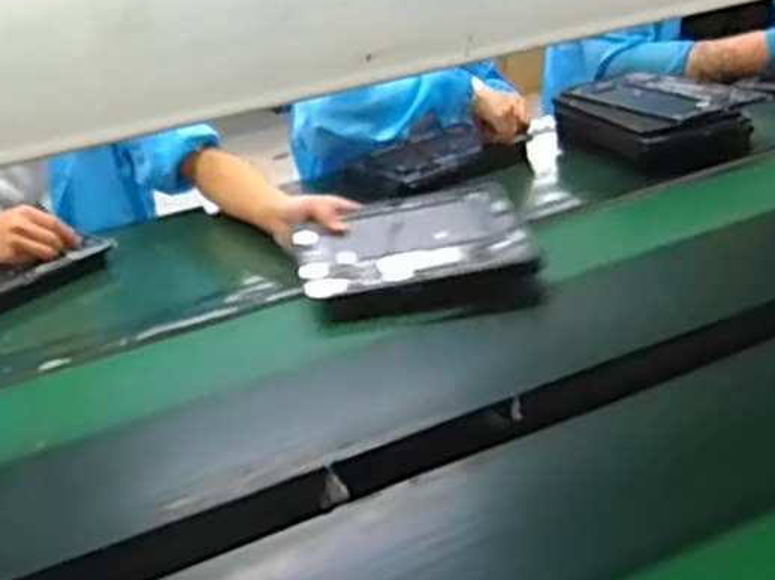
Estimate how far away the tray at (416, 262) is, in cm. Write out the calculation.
Edges: (299, 282), (532, 234)
Actual size ≈ 28.3 cm
Apparent size = √((532 - 299)² + (282 - 234)²) = 238 px
Focal length ≈ 930 px
Depth = focal length · actual size / apparent size = 930 · 28.3 / 238 = 110.6 cm
